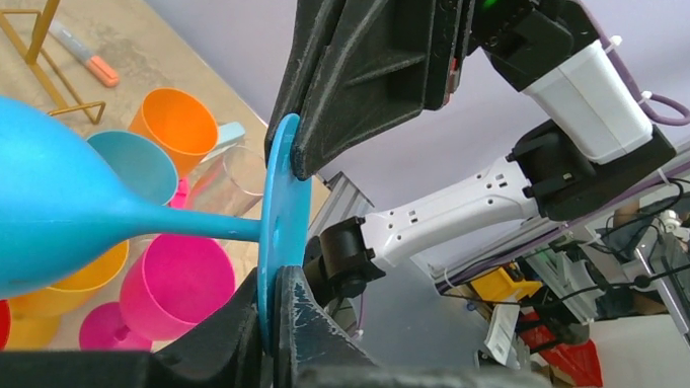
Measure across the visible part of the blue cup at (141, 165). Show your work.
Actual span ≈ 7.8 cm
Endpoints: (107, 131), (172, 196)
Span in pixels = √((172 - 107)² + (196 - 131)²) = 92 px
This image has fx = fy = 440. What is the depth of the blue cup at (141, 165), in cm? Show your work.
Distance from the camera = focal length × actual span / span in pixels = 440 × 7.8 / 92 = 37.3 cm
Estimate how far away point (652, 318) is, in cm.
259.5
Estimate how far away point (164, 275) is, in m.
0.395
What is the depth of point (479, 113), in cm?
69.6
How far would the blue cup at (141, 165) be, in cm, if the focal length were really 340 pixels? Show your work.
Distance from the camera = focal length × actual span / span in pixels = 340 × 7.8 / 92 = 28.8 cm
